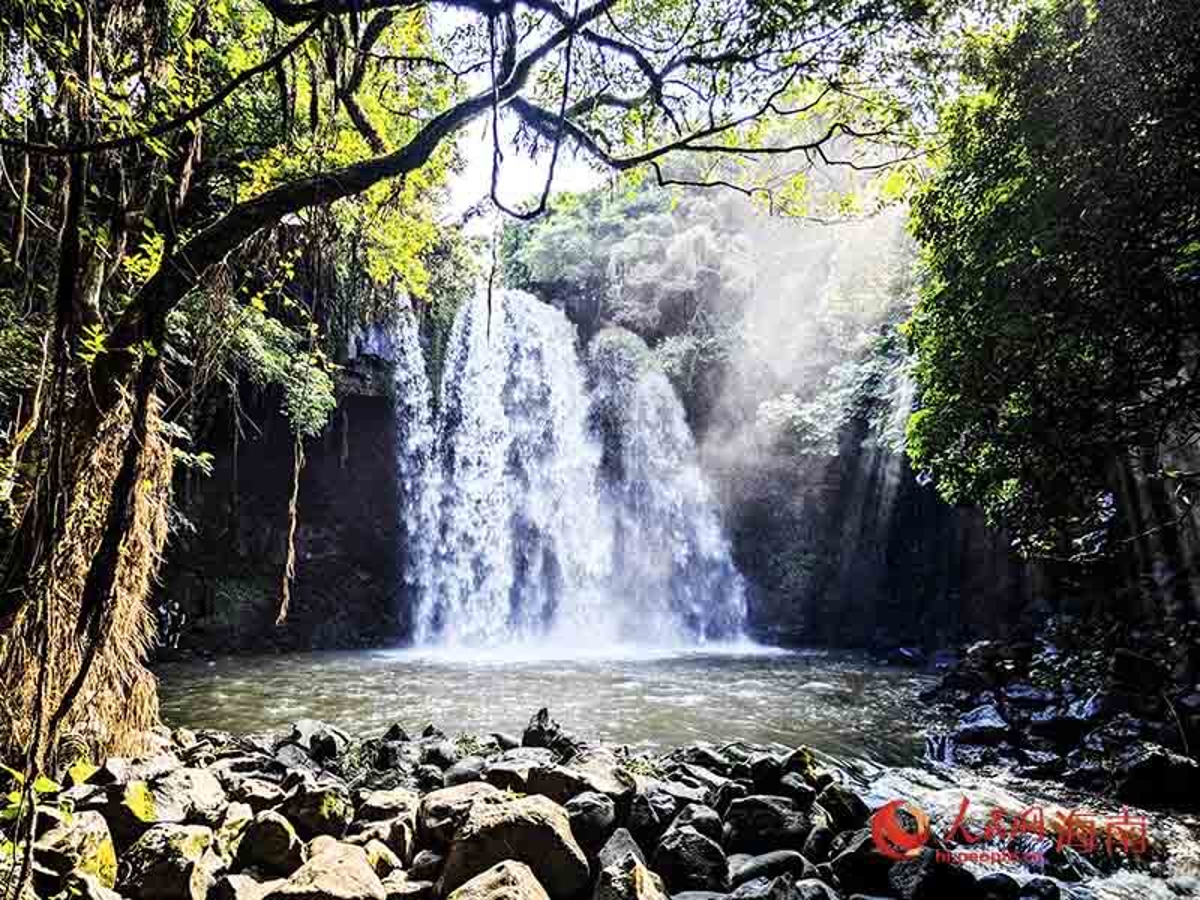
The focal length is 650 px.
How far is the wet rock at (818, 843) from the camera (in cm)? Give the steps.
Endpoints: (823, 826), (813, 864)
Actual size ≈ 21.5 cm
Size in the image = √((823 - 813)² + (864 - 826)²) = 39 px
Depth = focal length · actual size / size in the image = 650 · 21.5 / 39 = 358.3 cm
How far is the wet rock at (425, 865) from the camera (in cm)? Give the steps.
Endpoints: (409, 866), (443, 866)
Actual size ≈ 16.2 cm
Size in the image = 443 - 409 = 34 px
Depth = focal length · actual size / size in the image = 650 · 16.2 / 34 = 309.7 cm
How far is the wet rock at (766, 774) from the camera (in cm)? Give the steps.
Endpoints: (766, 754), (766, 793)
Actual size ≈ 26.8 cm
Size in the image = 793 - 754 = 39 px
Depth = focal length · actual size / size in the image = 650 · 26.8 / 39 = 446.7 cm
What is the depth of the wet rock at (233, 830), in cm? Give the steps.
Endpoints: (246, 803), (222, 860)
Actual size ≈ 31.6 cm
Size in the image = √((246 - 222)² + (860 - 803)²) = 62 px
Depth = focal length · actual size / size in the image = 650 · 31.6 / 62 = 331.3 cm
